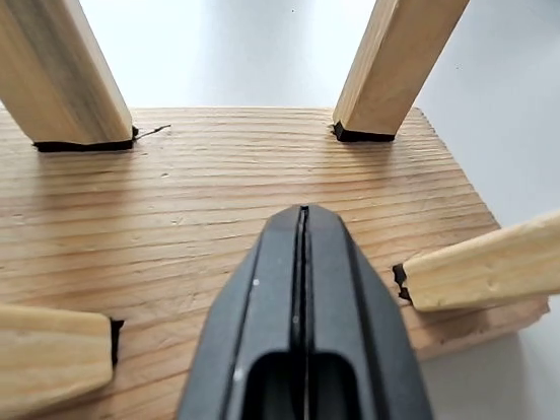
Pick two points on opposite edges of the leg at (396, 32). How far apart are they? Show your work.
True size ~ 3.6 cm
Endpoints: (370, 18), (438, 55)
Apparent size = sqrt((438 - 370)**2 + (55 - 18)**2) = 77 px
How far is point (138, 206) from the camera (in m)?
0.12
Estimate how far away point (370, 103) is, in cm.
15.7
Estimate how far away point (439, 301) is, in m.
0.11
